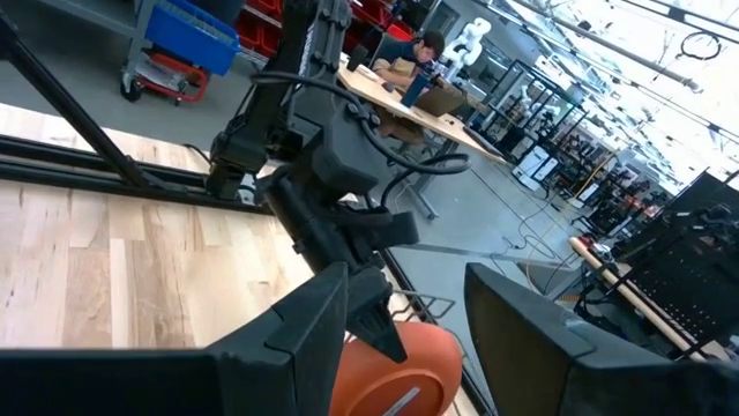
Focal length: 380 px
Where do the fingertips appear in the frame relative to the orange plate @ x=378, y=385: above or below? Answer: Above.
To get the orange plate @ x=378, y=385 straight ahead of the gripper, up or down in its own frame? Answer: Down.
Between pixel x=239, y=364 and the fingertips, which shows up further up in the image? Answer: The fingertips.
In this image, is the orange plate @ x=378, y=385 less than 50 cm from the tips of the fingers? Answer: Yes.
